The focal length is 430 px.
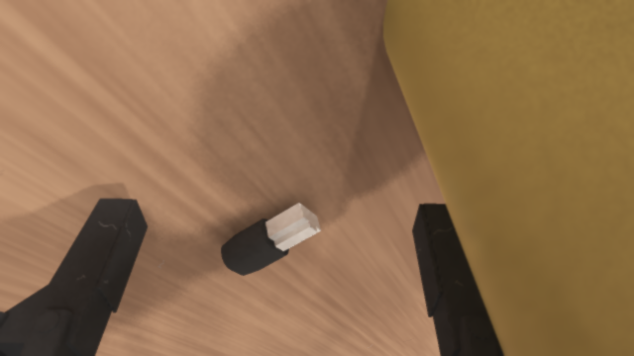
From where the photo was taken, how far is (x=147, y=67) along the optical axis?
0.331ft

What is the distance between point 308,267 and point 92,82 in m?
0.118

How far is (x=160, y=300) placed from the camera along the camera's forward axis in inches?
7.08

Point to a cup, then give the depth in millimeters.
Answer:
(531,157), 54 millimeters

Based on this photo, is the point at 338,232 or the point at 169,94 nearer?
the point at 169,94

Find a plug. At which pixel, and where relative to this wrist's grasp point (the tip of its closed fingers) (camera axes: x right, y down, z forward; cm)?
(268, 239), offset (-0.6, 1.1, 2.6)

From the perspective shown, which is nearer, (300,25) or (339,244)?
(300,25)

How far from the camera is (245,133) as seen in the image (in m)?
0.123

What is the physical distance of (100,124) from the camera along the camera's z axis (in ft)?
0.359

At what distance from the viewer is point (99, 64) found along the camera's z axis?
3.84 inches

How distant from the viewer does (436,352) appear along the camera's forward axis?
1.087 ft

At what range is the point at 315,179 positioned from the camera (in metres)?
0.145

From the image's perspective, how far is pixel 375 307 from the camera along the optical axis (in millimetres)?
238

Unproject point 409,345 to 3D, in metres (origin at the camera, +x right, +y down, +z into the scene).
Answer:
(0.066, 0.119, 0.303)

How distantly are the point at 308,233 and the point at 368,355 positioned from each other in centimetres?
18.7

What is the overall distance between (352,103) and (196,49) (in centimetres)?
4.6

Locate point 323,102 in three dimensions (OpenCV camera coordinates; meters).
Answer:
(0.002, -0.021, 0.121)

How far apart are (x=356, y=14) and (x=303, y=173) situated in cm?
5.6
